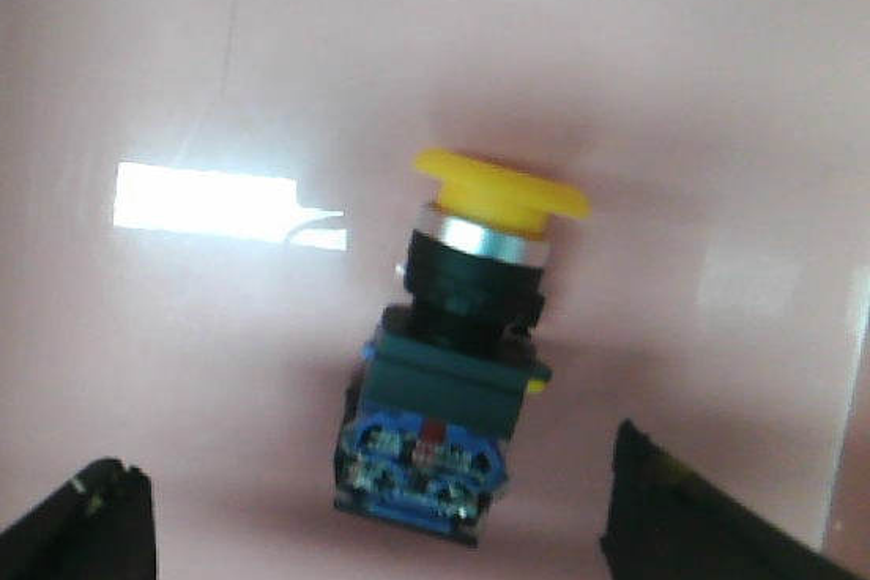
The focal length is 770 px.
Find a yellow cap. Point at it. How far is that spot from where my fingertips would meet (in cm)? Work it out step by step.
Where the fingertips would meet: pixel (380, 511), depth ≈ 11.7 cm
Yellow cap: pixel (497, 197), depth ≈ 15.4 cm
Ahead = object depth - fingertip depth = 15.4 - 11.7 = 3.7 cm
Right of the fingertips ≈ 2.4 cm
Down from the fingertips ≈ -5.2 cm
Total distance = √(ahead² + right² + down²) = √(3.7² + 2.4² + (-5.2)²) = 6.8 cm
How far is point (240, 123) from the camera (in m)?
0.185
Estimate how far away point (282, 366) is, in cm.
19.2
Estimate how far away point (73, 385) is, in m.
0.193
